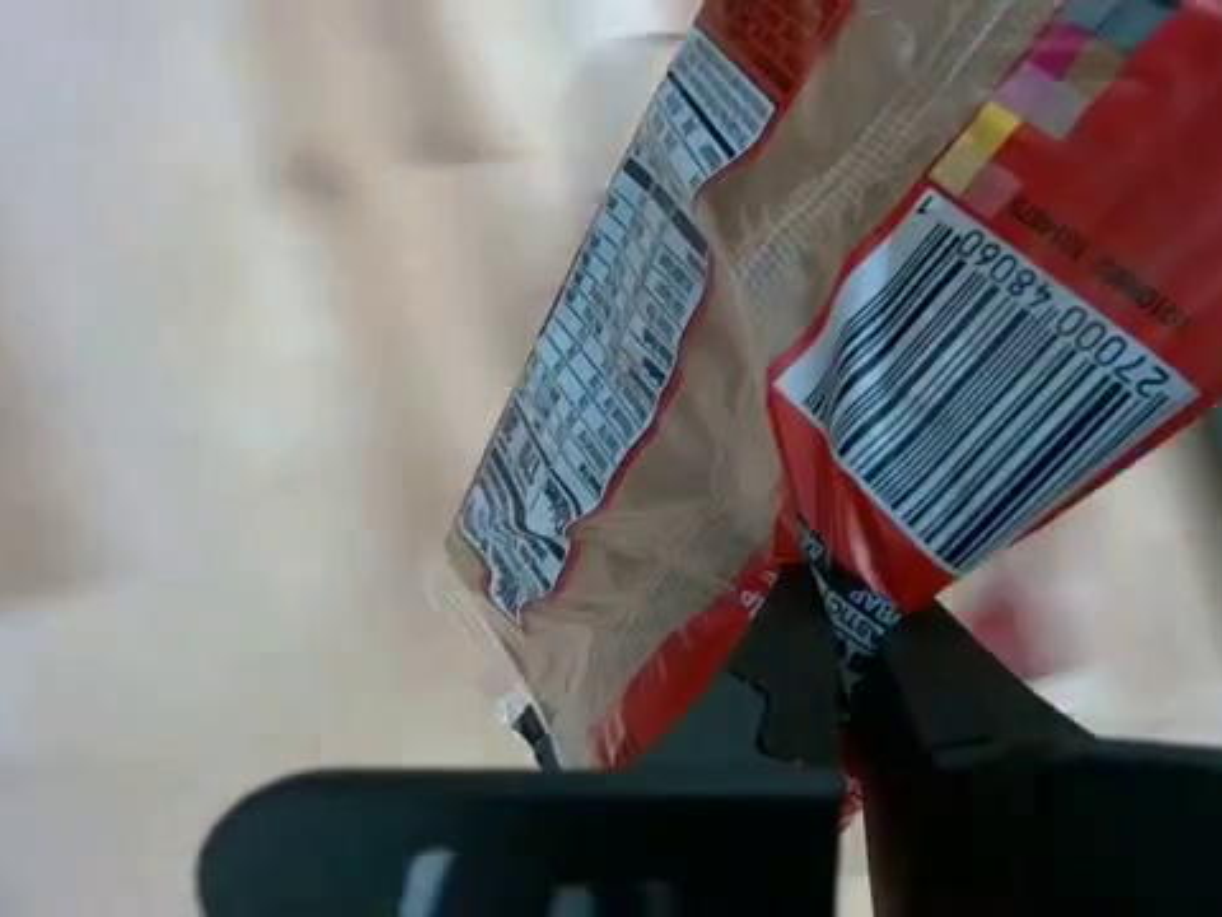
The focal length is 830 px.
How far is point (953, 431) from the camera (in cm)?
8.7
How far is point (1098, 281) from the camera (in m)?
0.079
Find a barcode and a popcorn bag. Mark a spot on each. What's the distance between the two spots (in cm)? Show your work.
Barcode: pixel (973, 385), depth ~ 8.5 cm
Popcorn bag: pixel (986, 220), depth ~ 8.4 cm
Difference in the image plane ~ 1.7 cm
Depth difference = 8.5 - 8.4 = 0.1 cm
Straight-line distance = sqrt(difference in the image plane**2 + depth difference**2) = sqrt(1.7**2 + 0.1**2) = 1.7 cm
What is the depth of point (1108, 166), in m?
0.078
